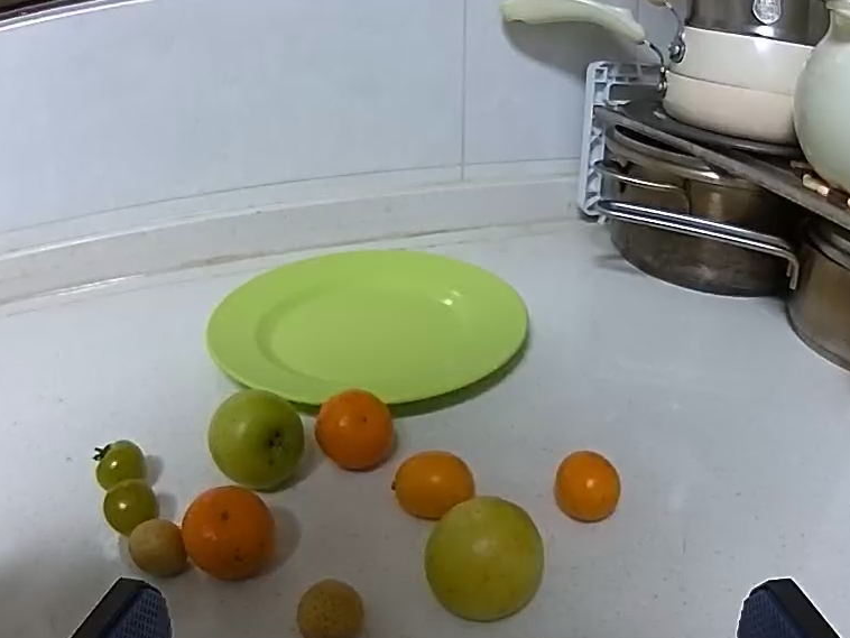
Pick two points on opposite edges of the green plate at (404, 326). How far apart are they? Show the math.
Actual size ~ 22.0 cm
Edge pixels: (208, 327), (526, 327)
Size in the image = 526 - 208 = 318 px
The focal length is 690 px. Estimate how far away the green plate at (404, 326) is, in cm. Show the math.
Distance from the camera = focal length * actual size / size in the image = 690 * 22.0 / 318 = 47.7 cm
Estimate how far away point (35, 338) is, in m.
0.48
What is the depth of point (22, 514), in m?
0.32
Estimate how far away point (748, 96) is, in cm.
47.5
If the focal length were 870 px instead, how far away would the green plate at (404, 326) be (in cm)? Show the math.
Distance from the camera = focal length * actual size / size in the image = 870 * 22.0 / 318 = 60.2 cm
